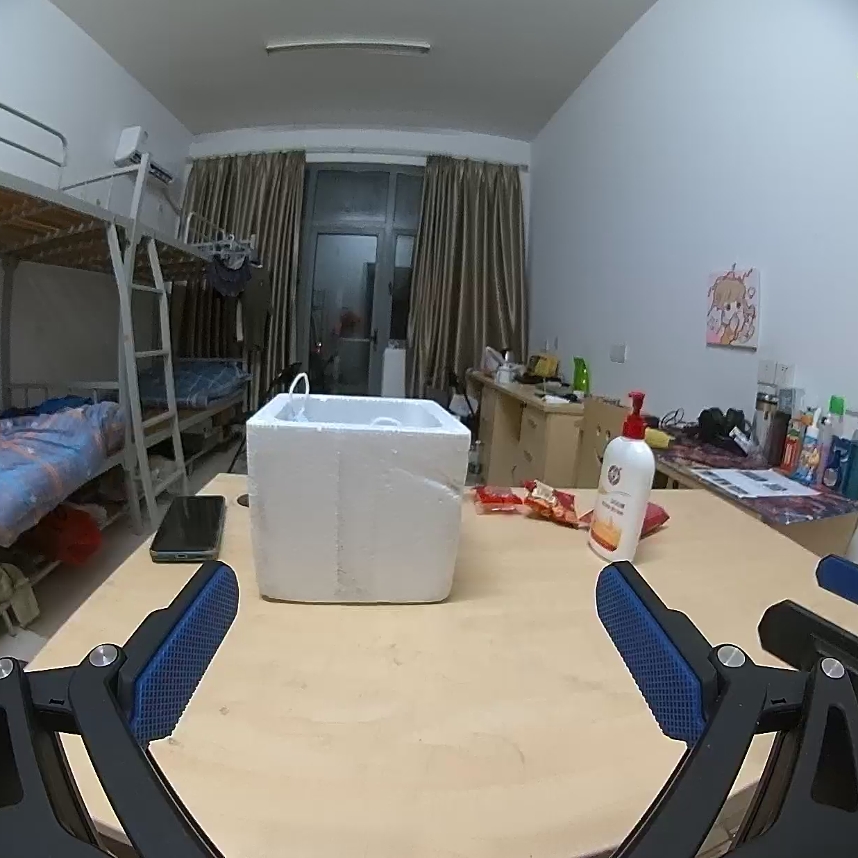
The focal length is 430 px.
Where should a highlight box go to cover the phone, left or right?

Left

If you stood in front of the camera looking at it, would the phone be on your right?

Yes

